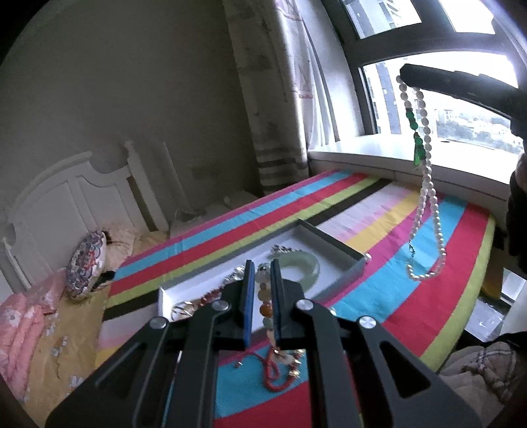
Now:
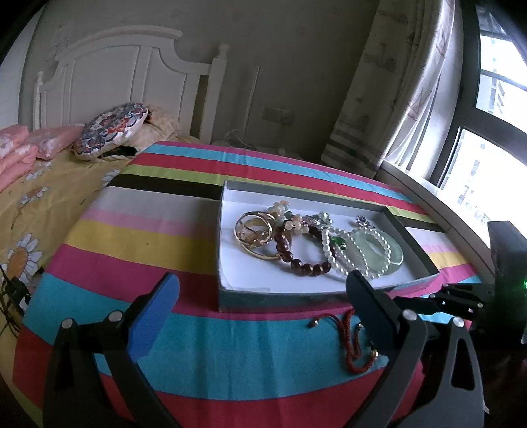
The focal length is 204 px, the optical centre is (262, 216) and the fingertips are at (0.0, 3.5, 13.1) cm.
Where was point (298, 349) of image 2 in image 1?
[230, 384]
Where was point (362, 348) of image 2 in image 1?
[281, 370]
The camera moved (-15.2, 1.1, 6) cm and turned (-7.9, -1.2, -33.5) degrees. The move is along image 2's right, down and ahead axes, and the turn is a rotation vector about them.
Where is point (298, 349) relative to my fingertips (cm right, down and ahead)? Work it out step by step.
Same point in image 1: (230, 384)
Lens distortion: too large to triangulate
Depth ~ 13.2 cm
Right of the camera ~ 2.8 cm
Down from the camera ~ 10.4 cm
Offset = (right, down, depth) - fingertips = (2.8, 10.4, 13.2) - (0.0, 3.5, 13.1) = (2.8, 6.9, 0.1) cm
Would the fingertips close on that exact spot? no
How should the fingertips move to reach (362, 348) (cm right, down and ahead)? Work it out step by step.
Same point in image 1: (281, 370)
Lens distortion: too large to triangulate
Depth ~ 13.6 cm
Right of the camera ~ 8.9 cm
Down from the camera ~ 11.8 cm
Offset = (right, down, depth) - fingertips = (8.9, 11.8, 13.6) - (0.0, 3.5, 13.1) = (8.9, 8.3, 0.5) cm
Would the fingertips close on that exact spot? no
